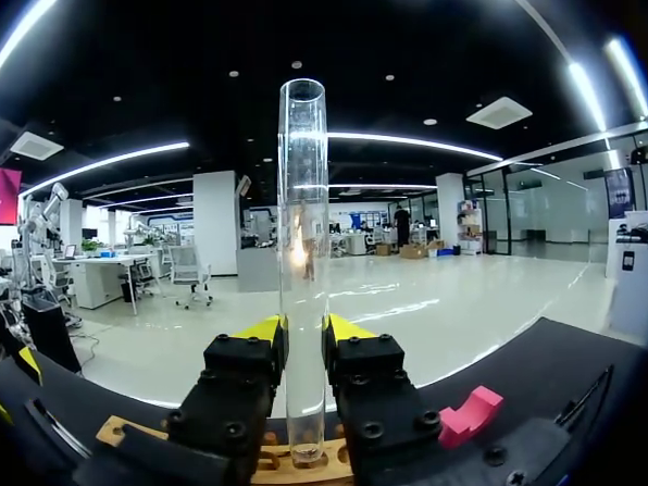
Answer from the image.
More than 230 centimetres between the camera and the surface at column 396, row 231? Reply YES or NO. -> YES
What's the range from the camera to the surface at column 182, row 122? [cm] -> It's 263.5 centimetres away.
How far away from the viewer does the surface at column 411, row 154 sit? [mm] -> Estimated at 4721 millimetres.
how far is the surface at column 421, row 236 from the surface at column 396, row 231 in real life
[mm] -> ~770 millimetres
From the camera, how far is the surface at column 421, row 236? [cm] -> The surface at column 421, row 236 sits about 580.6 centimetres away.
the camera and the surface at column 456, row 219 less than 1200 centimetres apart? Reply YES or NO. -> YES
